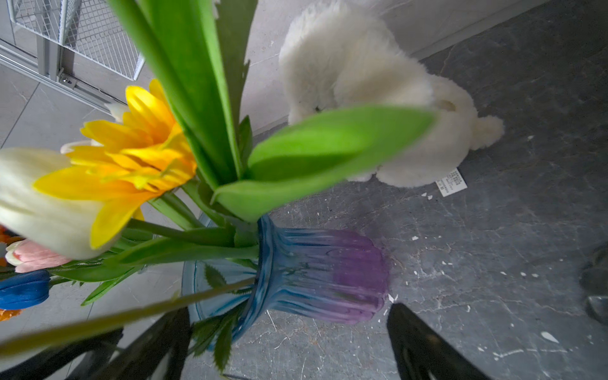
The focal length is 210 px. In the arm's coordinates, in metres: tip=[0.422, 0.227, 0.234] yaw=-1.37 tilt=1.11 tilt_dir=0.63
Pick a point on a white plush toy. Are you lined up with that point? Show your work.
White plush toy: at (378, 82)
Spot straight below the gripper: (416, 311)
Error right in the picture: about 0.051 m (measured parallel to the ground, though from here the point appears left of the landing spot)
Error up in the picture: about 0.127 m
Picture right, in the arm's axes = (cos(yaw), sin(yaw)) = (cos(-1.37), sin(-1.37)) = (0.199, -0.980)
Picture up, in the arm's axes = (-sin(yaw), cos(yaw)) = (0.980, 0.199)
Move = error right * picture right + error up * picture up = 0.051 * (0.199, -0.980) + 0.127 * (0.980, 0.199) = (0.135, -0.025) m
New position = tip + move = (0.422, 0.227) + (0.135, -0.025) = (0.557, 0.202) m
Length of the move = sqrt(0.135^2 + (-0.025)^2) = 0.137 m
Lined up (within 0.02 m)? 0.137 >= 0.02, so no
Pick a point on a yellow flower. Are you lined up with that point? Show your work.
Yellow flower: at (131, 158)
Spot straight below the gripper: (416, 311)
Error right in the picture: about -0.017 m
Error up in the picture: about 0.045 m
Picture right, in the arm's axes = (cos(yaw), sin(yaw)) = (cos(-1.37), sin(-1.37)) = (0.199, -0.980)
Picture up, in the arm's axes = (-sin(yaw), cos(yaw)) = (0.980, 0.199)
Move = error right * picture right + error up * picture up = -0.017 * (0.199, -0.980) + 0.045 * (0.980, 0.199) = (0.041, 0.026) m
New position = tip + move = (0.422, 0.227) + (0.041, 0.026) = (0.463, 0.253) m
Length of the move = sqrt(0.041^2 + 0.026^2) = 0.049 m
Lined up (within 0.02 m)? 0.049 >= 0.02, so no
